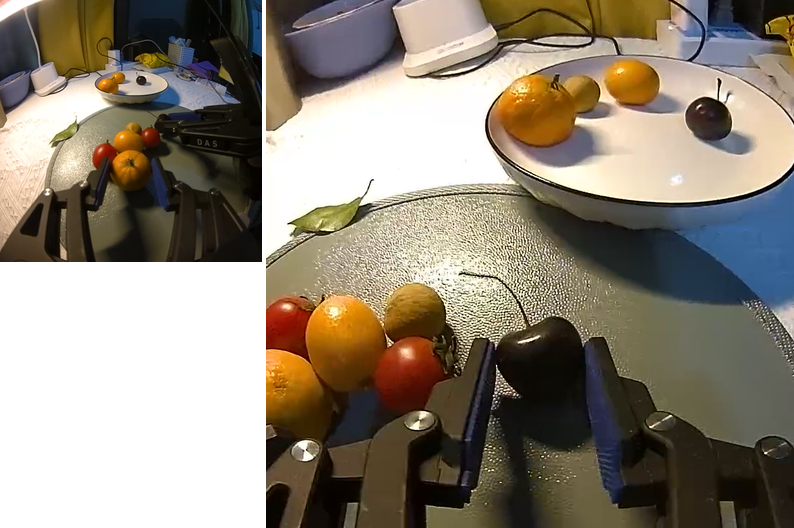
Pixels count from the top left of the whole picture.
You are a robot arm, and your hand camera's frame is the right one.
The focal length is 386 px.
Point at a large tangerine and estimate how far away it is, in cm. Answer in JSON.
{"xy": [537, 109], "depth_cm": 19.7}
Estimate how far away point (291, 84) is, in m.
0.319
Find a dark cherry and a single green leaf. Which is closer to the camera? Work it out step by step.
Dark cherry: pixel (541, 356), depth ≈ 11.6 cm
Single green leaf: pixel (328, 218), depth ≈ 20.8 cm
Compare the depths: 11.6 < 20.8
Answer: dark cherry
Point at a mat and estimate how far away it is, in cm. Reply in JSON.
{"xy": [668, 290], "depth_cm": 15.1}
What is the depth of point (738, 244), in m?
0.163
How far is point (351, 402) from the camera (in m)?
0.131
